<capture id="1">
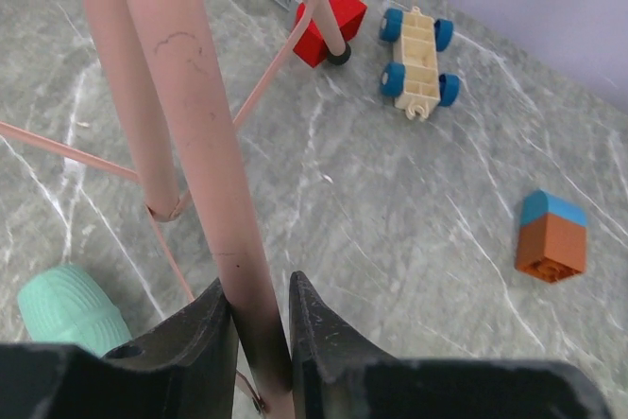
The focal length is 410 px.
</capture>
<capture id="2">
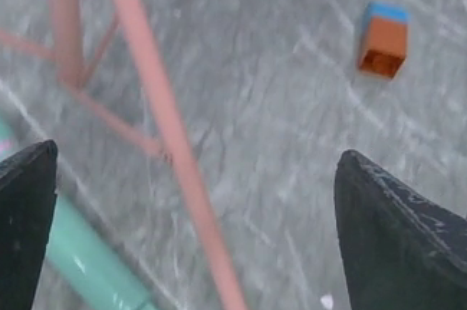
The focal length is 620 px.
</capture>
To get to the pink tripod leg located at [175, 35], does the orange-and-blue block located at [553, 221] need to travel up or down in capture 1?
up

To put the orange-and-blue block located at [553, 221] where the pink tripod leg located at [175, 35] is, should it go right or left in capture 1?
left

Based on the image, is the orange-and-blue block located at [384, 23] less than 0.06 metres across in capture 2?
yes

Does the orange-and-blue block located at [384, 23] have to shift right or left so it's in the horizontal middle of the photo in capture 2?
left

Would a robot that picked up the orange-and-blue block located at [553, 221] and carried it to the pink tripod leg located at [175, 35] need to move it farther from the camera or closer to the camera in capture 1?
closer

